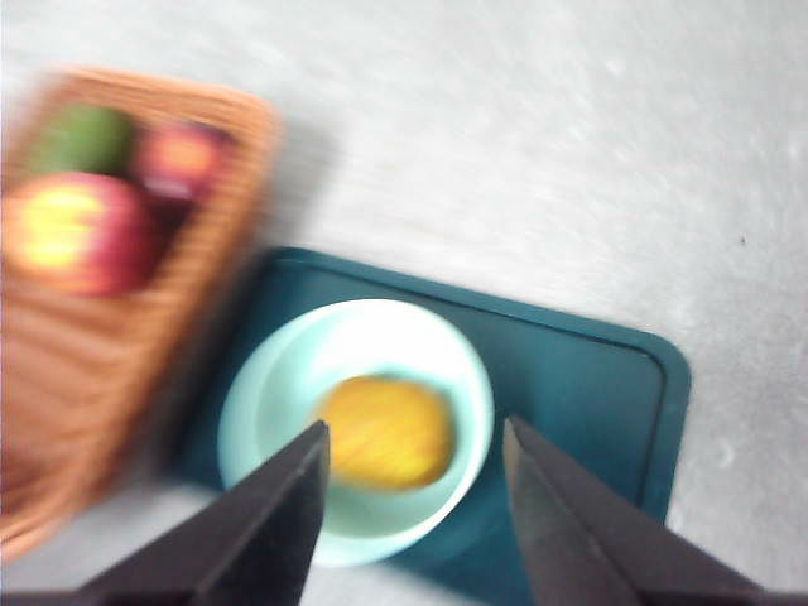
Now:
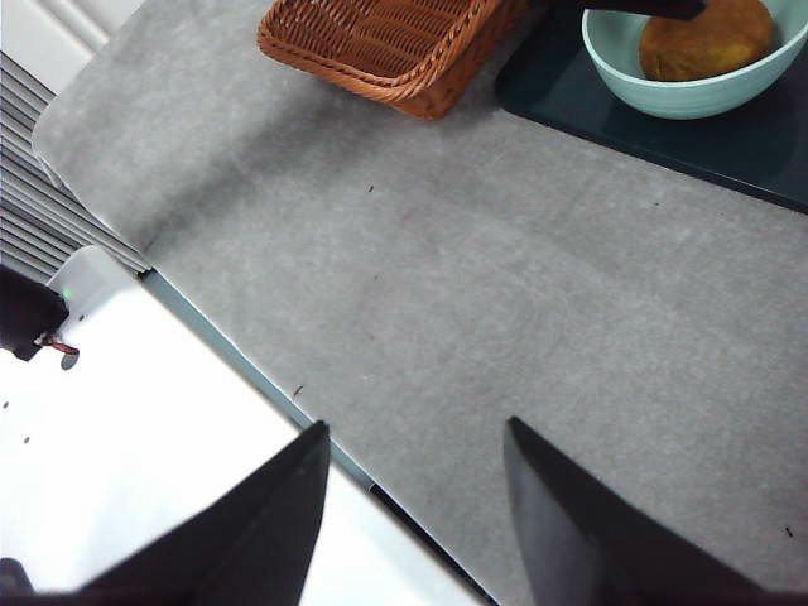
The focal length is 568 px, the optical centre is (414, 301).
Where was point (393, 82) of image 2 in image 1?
out of view
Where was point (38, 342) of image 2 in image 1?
out of view
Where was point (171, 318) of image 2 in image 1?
out of view
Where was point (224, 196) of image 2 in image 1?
out of view
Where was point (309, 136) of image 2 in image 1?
out of view
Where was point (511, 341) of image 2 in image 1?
out of view
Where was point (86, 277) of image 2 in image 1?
out of view
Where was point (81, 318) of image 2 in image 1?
out of view
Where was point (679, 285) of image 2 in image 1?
out of view
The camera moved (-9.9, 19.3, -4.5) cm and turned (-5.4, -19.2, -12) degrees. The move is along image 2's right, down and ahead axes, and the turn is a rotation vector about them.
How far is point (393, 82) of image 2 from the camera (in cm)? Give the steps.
Same point in image 1: out of view, so can't triangulate
Depth by eye: about 37.0 cm
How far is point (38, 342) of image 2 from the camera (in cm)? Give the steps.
Same point in image 1: out of view, so can't triangulate
Depth by eye: about 48.8 cm
